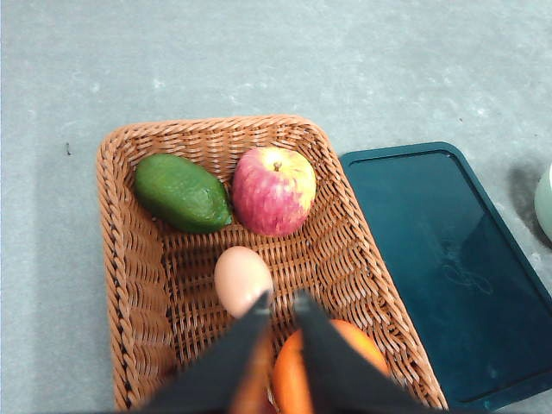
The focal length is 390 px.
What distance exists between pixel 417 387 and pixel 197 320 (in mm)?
166

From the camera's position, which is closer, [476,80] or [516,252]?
[516,252]

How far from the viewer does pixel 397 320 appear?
28.1cm

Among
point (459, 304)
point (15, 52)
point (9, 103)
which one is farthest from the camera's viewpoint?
point (15, 52)

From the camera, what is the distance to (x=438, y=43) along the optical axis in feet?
1.985

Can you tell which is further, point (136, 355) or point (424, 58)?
point (424, 58)

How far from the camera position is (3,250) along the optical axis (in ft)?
1.033

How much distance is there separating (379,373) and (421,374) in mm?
215

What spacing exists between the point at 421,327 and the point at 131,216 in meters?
0.262

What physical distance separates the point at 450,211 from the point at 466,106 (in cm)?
19.1

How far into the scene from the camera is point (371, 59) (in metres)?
0.550

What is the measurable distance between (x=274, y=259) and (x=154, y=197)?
11.4cm

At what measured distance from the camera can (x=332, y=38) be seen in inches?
21.97

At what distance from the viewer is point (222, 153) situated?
1.189 feet

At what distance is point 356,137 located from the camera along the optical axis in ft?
1.513

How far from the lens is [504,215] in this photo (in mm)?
441

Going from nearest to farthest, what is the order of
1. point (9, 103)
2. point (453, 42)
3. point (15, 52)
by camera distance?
point (9, 103) → point (15, 52) → point (453, 42)

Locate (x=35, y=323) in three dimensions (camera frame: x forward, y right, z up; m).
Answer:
(0.292, -0.187, -0.087)

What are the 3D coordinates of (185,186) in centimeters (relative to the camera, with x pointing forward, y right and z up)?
(30.5, -8.0, 1.5)

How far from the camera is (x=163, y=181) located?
11.94 inches

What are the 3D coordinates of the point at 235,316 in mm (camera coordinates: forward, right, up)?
(290, -39, -81)

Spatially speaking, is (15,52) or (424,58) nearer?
(15,52)

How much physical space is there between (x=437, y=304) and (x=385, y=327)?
100 mm
